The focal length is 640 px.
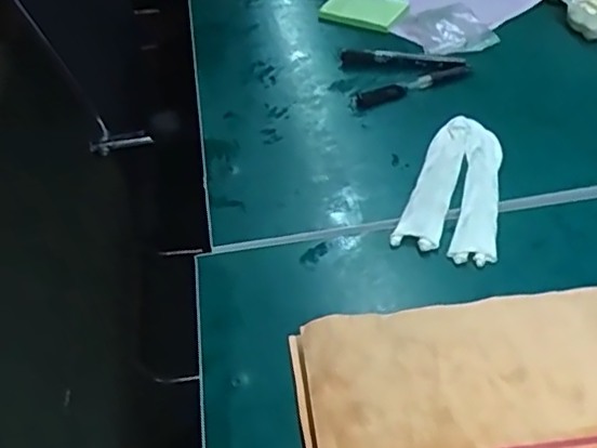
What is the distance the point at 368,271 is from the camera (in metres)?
0.501

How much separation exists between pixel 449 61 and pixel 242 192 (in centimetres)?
28.5

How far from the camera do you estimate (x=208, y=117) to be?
25.88 inches

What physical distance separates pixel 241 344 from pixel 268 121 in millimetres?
269

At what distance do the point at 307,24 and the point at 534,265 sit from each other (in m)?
0.449

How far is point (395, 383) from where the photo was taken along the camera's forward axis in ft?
1.320

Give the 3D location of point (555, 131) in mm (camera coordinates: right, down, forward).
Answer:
(249, -90, 620)

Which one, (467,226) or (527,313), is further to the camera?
(467,226)

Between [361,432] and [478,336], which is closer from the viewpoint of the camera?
[361,432]

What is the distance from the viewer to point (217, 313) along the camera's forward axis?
0.479 metres

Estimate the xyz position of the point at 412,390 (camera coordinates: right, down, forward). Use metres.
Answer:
(0.072, 0.104, 0.401)

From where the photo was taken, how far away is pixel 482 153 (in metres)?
0.580

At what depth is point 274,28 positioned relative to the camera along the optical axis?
0.803m

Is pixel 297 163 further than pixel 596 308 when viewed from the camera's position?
Yes

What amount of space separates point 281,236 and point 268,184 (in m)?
0.061

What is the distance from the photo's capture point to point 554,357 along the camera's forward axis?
42.2 cm

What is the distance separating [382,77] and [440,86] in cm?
6.2

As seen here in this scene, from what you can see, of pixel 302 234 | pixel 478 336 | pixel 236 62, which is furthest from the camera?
pixel 236 62

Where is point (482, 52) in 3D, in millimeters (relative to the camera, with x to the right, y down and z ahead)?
(204, -190, 708)

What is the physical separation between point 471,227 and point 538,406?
16.4 centimetres

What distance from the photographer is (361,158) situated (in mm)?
601

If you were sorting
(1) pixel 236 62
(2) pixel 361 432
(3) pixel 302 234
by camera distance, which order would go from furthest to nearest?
1. (1) pixel 236 62
2. (3) pixel 302 234
3. (2) pixel 361 432

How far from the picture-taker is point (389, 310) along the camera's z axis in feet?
1.538
